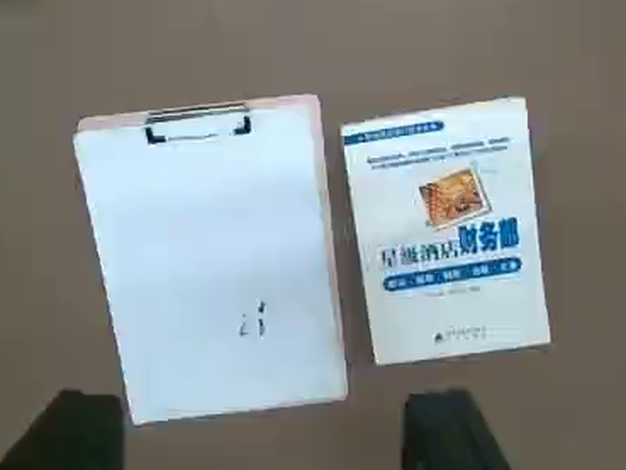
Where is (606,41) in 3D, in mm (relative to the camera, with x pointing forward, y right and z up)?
(592, 269, 178)

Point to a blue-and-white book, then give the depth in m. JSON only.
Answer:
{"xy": [448, 228], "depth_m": 0.622}

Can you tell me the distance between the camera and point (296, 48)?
58.6cm

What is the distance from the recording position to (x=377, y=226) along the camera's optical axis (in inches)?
24.48

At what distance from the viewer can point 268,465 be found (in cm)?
70.2

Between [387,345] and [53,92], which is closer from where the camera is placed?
[53,92]

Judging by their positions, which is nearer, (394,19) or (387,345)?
(394,19)

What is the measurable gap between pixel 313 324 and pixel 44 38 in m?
0.367

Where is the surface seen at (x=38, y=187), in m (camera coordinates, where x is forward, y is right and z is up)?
(0.614, -0.259, 0.045)

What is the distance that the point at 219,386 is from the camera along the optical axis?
0.672 meters

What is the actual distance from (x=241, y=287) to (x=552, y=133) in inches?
13.00

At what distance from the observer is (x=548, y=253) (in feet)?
2.119

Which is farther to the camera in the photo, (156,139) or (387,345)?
(387,345)

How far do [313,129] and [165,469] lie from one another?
38.8cm

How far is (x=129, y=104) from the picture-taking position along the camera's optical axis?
595 millimetres

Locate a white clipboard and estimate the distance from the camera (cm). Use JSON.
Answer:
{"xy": [211, 260], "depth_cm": 63.3}

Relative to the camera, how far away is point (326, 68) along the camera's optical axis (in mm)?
591

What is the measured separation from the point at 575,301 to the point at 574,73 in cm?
22.5

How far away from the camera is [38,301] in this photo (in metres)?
0.644
